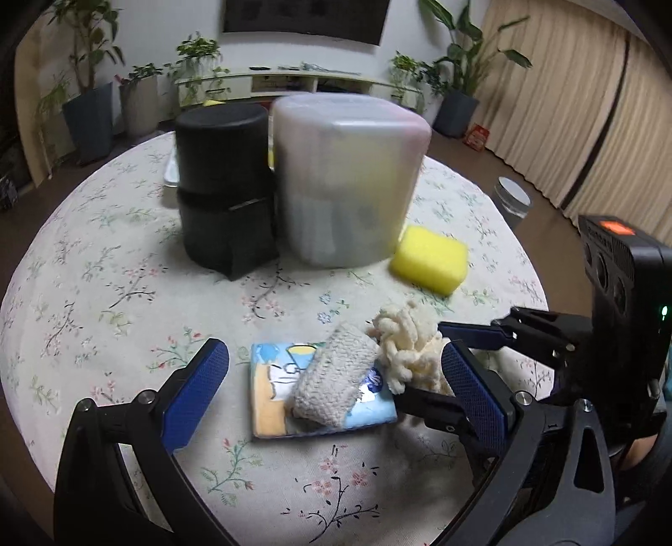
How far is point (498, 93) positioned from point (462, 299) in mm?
3115

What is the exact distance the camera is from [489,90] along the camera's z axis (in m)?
2.011

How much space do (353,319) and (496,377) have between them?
0.394 ft

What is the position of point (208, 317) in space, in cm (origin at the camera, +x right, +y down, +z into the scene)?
(-8.8, 3.5, 16.5)

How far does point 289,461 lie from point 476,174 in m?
2.178

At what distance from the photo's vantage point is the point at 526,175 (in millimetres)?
2071

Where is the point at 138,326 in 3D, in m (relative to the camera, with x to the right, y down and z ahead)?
(-0.142, 0.042, 0.146)

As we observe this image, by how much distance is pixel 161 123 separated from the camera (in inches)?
54.17

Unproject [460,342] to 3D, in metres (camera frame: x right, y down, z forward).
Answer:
(0.055, 0.033, 0.101)

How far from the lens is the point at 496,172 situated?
1.933 metres

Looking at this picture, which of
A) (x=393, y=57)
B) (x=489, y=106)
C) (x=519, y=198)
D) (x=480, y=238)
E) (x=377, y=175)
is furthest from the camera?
(x=489, y=106)

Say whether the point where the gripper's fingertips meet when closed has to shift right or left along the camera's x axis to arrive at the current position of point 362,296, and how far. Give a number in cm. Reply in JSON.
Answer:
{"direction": "right", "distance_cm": 2.3}

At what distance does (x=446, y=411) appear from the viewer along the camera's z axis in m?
0.106

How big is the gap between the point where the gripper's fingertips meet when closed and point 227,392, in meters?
0.076

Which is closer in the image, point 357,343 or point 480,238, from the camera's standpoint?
point 357,343

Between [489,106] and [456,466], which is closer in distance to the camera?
[456,466]

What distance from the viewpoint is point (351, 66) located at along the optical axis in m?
1.768

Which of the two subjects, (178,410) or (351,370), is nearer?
(178,410)

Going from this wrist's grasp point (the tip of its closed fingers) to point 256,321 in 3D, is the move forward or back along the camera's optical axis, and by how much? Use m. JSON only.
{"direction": "forward", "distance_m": 0.040}

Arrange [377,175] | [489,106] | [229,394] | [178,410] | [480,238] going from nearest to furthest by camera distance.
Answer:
[178,410], [229,394], [377,175], [480,238], [489,106]

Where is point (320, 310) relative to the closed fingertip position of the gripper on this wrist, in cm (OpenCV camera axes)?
(-1.0, -0.4, 5.6)

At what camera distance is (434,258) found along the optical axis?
208mm

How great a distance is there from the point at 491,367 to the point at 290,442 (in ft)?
0.529

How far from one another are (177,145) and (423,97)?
99.00 inches

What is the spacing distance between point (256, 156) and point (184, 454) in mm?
189

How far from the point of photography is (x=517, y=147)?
2039 millimetres

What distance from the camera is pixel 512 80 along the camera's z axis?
67.67 inches
